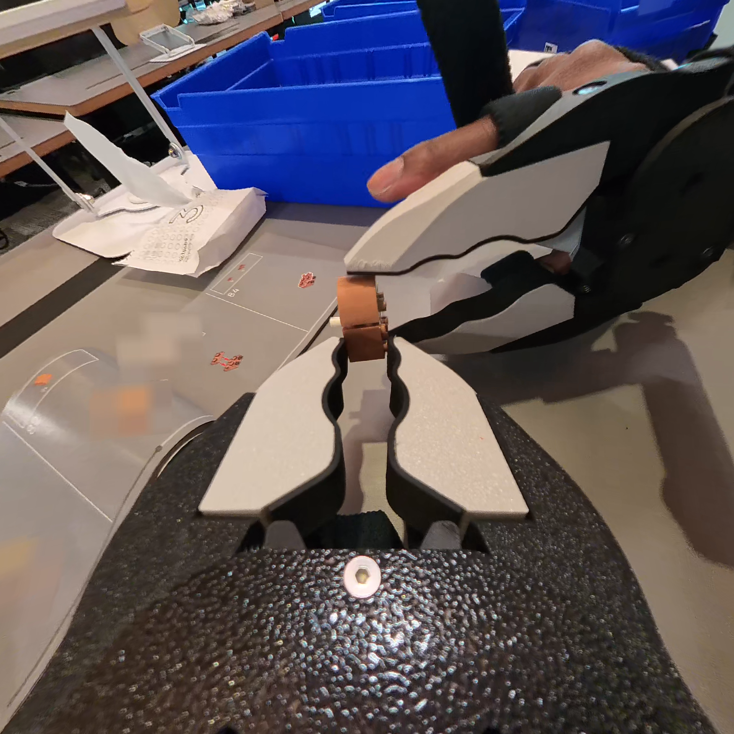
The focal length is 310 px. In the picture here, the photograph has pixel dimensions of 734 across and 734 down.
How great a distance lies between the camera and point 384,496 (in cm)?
16.3

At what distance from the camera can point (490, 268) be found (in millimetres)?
167

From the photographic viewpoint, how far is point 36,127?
47.45 inches

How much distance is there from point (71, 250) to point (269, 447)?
0.450m

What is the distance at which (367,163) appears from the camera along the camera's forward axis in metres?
0.276

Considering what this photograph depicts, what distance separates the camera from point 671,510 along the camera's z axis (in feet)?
0.466

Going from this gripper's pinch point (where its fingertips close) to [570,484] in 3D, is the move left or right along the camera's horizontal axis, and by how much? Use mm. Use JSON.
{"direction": "right", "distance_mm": 46}

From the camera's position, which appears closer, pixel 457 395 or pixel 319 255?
pixel 457 395

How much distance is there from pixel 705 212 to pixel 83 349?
1.095 feet

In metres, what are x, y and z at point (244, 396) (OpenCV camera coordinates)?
(-0.037, 0.009, 0.093)

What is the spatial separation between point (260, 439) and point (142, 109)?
2.030m

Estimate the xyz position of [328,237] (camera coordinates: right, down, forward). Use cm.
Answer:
(-3.7, -12.5, 29.8)

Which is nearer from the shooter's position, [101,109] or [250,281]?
[250,281]

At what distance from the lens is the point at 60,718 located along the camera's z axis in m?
0.037

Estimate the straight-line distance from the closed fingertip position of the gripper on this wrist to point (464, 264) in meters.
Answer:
0.158

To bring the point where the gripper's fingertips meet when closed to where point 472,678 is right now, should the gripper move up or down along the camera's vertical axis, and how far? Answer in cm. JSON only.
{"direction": "down", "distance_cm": 5.1}

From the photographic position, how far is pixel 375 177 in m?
0.121

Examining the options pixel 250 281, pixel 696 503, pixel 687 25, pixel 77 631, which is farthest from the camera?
pixel 687 25

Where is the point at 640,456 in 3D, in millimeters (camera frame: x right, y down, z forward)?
(139, 45, 156)

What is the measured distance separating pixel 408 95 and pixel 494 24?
13.7 centimetres

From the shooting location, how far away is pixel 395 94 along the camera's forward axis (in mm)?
222

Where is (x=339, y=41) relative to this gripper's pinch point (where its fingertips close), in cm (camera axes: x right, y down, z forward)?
(-3.2, -37.6, 22.3)

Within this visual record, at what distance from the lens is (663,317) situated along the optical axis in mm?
198

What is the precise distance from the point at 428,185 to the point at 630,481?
0.167 m

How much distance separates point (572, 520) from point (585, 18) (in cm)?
84.2

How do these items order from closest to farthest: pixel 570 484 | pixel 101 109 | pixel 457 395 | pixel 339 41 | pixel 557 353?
pixel 570 484 < pixel 457 395 < pixel 557 353 < pixel 339 41 < pixel 101 109
